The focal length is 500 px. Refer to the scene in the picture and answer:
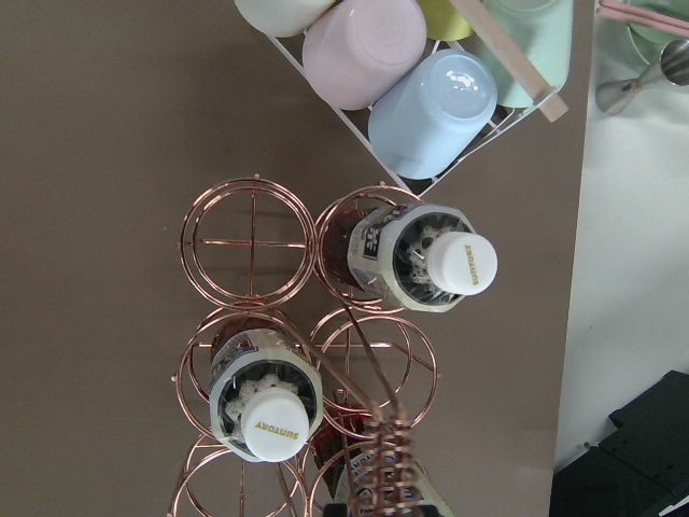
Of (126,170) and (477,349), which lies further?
(477,349)

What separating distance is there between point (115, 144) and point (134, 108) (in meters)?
0.04

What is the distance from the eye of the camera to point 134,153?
470 millimetres

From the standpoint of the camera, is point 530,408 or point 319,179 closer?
point 319,179

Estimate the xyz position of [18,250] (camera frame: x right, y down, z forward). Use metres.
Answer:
(-0.299, -0.010, 0.458)

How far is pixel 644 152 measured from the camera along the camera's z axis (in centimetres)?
67.9

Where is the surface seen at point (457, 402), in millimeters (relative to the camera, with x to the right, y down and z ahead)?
(124, 156, 556)

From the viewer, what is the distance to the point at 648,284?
2.236 ft

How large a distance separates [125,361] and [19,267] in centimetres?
12.8

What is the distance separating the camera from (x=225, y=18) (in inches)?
18.69

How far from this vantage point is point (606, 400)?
674mm

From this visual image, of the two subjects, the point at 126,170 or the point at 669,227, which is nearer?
the point at 126,170

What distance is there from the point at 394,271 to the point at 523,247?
315 millimetres

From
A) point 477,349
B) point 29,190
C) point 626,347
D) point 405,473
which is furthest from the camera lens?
point 626,347

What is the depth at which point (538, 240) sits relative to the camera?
0.54m

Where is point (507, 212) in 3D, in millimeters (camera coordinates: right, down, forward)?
(175, -52, 538)

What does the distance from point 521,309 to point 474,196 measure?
0.441 ft

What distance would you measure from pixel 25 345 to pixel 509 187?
1.652ft

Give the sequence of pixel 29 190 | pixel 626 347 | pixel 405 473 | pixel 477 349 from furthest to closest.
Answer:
pixel 626 347
pixel 477 349
pixel 29 190
pixel 405 473

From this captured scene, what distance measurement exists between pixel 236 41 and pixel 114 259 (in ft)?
0.78

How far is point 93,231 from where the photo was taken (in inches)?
18.33

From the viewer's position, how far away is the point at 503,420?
564 mm

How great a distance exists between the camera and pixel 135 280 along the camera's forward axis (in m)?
0.47
